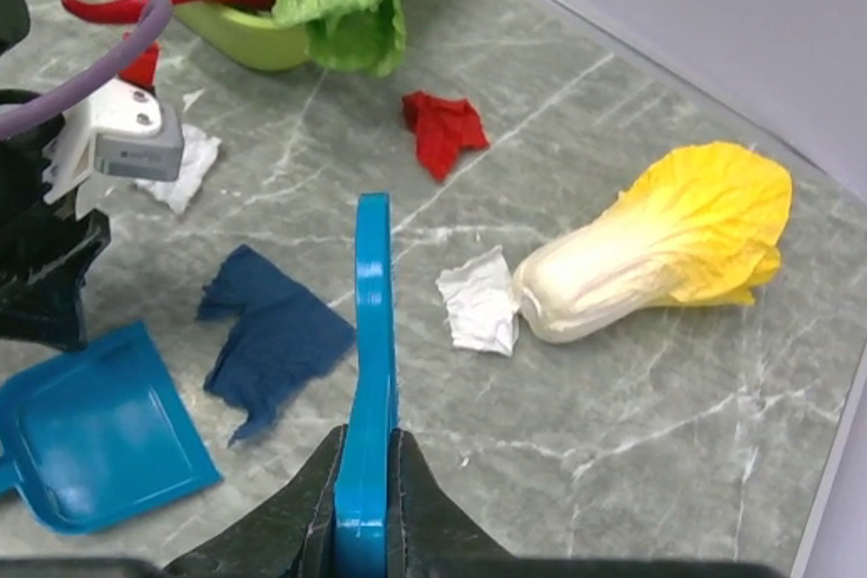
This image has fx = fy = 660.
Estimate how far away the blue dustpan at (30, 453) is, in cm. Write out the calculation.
Real span ≈ 10.4 cm
Opposite edges: (2, 387), (65, 533)
Span in the image = √((65 - 2)² + (533 - 387)²) = 159 px
Depth = focal length · real span / span in the image = 660 · 10.4 / 159 = 43.2 cm
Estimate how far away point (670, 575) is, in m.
0.03
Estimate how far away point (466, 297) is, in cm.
52.0
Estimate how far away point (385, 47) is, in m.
0.46
